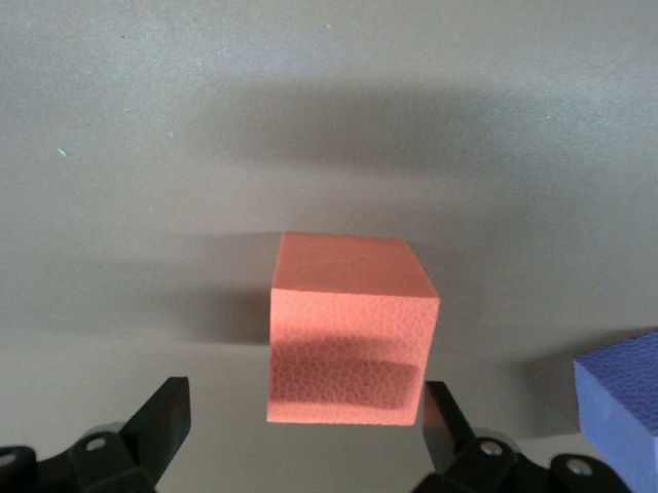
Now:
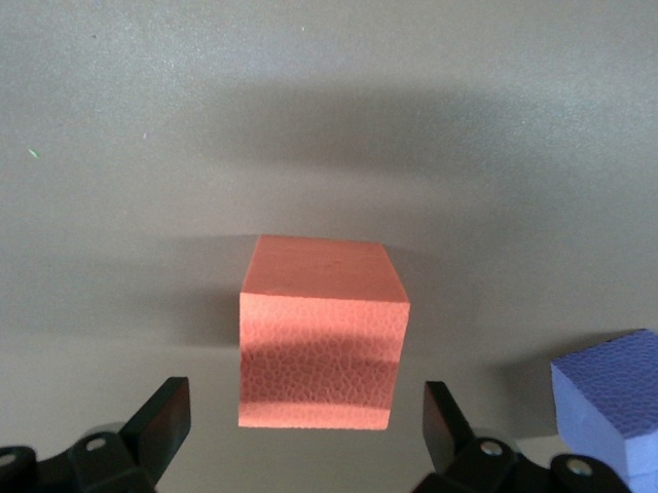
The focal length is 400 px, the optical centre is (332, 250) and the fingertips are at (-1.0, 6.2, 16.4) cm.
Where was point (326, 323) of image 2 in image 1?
[356, 318]
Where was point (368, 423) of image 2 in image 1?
[396, 419]
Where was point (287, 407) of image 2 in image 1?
[315, 402]
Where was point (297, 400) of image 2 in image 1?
[326, 395]
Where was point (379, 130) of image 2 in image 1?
[403, 127]
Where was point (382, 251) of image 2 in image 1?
[407, 247]
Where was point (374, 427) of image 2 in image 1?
[402, 423]
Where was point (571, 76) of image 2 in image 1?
[597, 70]
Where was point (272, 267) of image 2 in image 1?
[300, 263]
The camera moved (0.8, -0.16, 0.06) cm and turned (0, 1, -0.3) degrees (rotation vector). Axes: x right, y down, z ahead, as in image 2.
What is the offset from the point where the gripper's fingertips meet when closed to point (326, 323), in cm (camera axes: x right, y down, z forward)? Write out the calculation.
In image 1: (356, 318)
Lens distortion: small
Corrected for the turn = (356, 318) rotated by (0, -1, 0.3) degrees = (349, 318)
Disparity in x = 349 - 326 = 23 px
Pixels from centre = 349 - 332 = 17 px
Depth = (focal length * move right - pixels from centre * move ahead) / disparity = (400 * 0.8 - 17 * 0.06) / 23 = (320 - 1.02) / 23 = 318.98 / 23 = 13.9 cm
Right of the camera = (x - centre x) * depth / focal length = (326 - 332) * 13.9 / 400 = -0.2 cm
Down from the camera = (y - centre y) * depth / focal length = (323 - 250) * 13.9 / 400 = 2.5 cm
Offset = (right, down, depth) - fingertips = (-0.2, 2.5, 13.9) - (-1.0, 6.2, 16.4) = (0.8, -3.7, -2.5) cm
Between the fingers? no
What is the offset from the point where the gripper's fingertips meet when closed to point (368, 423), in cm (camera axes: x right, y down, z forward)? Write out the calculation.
In image 1: (396, 419)
Lens distortion: small
Corrected for the turn = (396, 419) rotated by (0, -1, 0.3) degrees = (388, 419)
Disparity in x = 388 - 368 = 20 px
Pixels from centre = 388 - 332 = 56 px
Depth = (focal length * move right - pixels from centre * move ahead) / disparity = (400 * 0.8 - 56 * 0.06) / 20 = (320 - 3.36) / 20 = 316.64 / 20 = 15.8 cm
Right of the camera = (x - centre x) * depth / focal length = (368 - 332) * 15.8 / 400 = 1.4 cm
Down from the camera = (y - centre y) * depth / focal length = (423 - 250) * 15.8 / 400 = 6.8 cm
Offset = (right, down, depth) - fingertips = (1.4, 6.8, 15.8) - (-1.0, 6.2, 16.4) = (2.4, 0.6, -0.6) cm
Between the fingers? maybe
